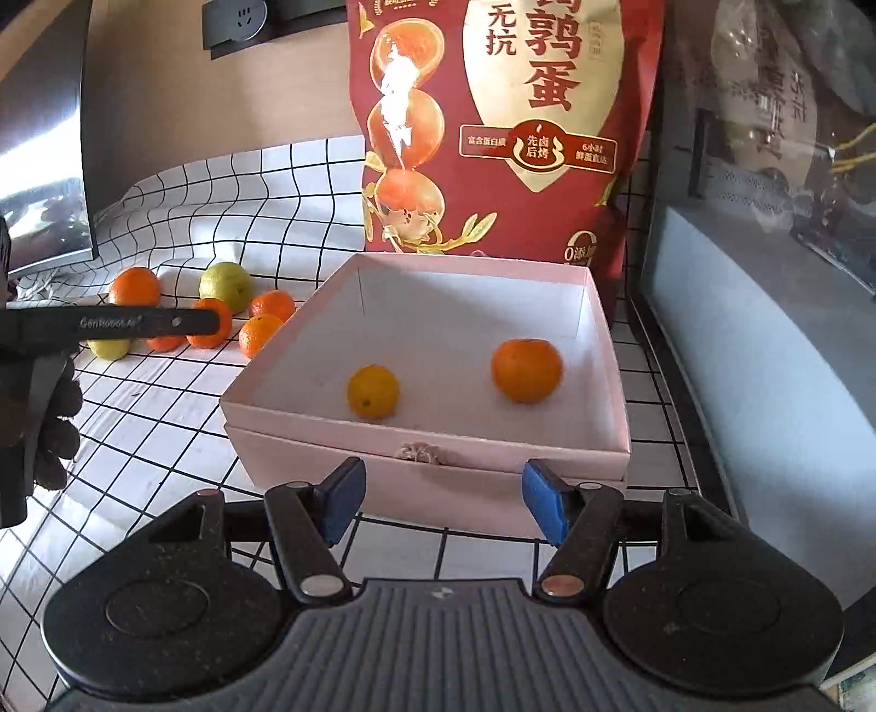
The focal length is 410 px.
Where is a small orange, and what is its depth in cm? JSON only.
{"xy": [527, 367], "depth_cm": 25.2}
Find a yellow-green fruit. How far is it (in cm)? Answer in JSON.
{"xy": [226, 280], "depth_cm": 36.8}
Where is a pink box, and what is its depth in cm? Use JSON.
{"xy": [430, 317], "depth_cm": 34.8}
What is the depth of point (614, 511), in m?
0.08
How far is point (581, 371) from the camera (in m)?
0.29
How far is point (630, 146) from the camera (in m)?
0.25
